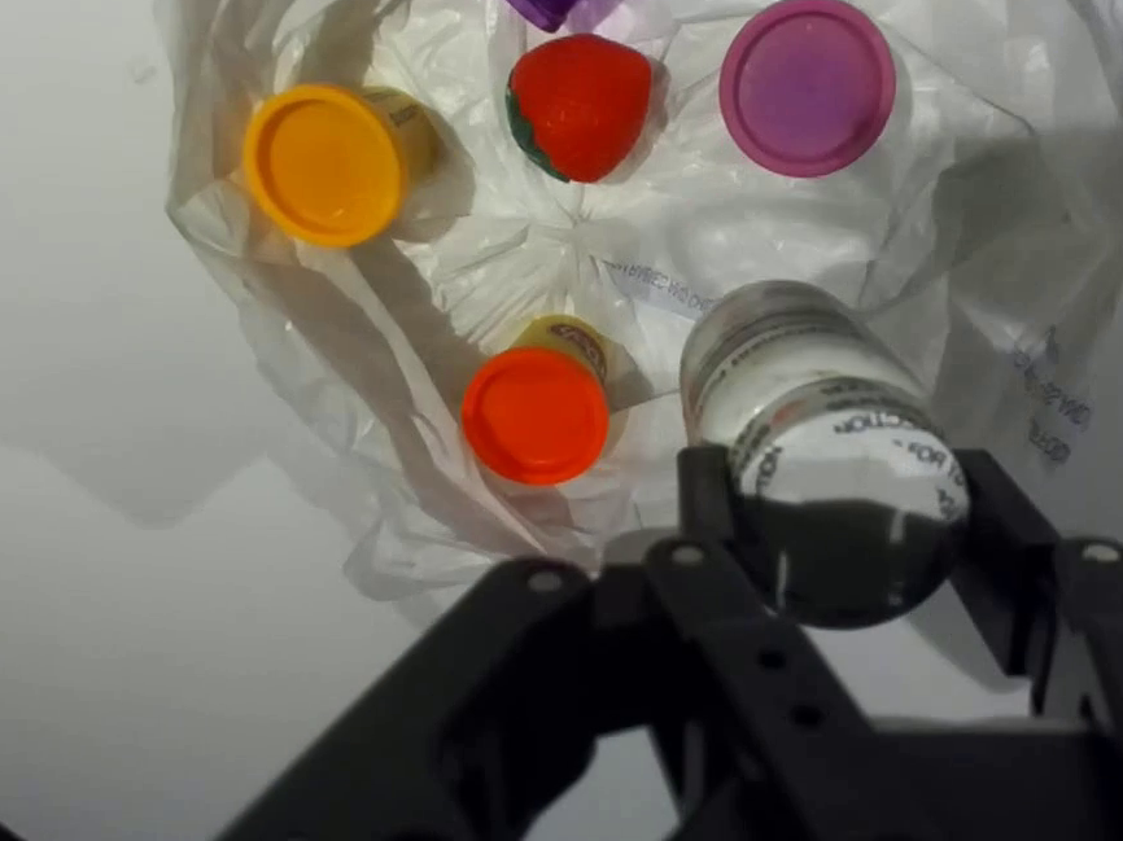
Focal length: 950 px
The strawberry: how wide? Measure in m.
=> About 0.045 metres across.
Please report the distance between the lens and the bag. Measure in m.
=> The depth is 0.332 metres.
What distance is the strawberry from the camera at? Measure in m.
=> It's roughly 0.298 metres from the lens.
